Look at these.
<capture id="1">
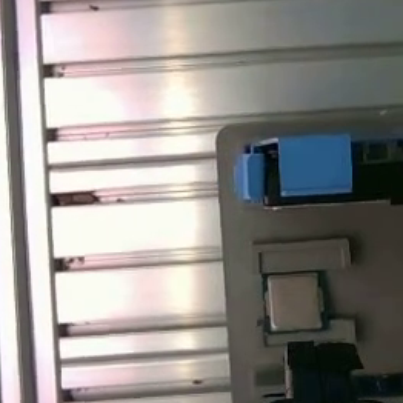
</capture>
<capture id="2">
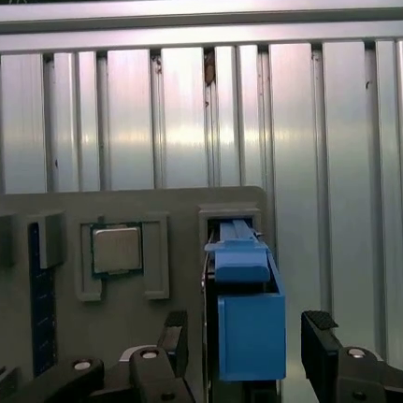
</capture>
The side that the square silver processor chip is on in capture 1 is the right.
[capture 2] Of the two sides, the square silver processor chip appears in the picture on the left.
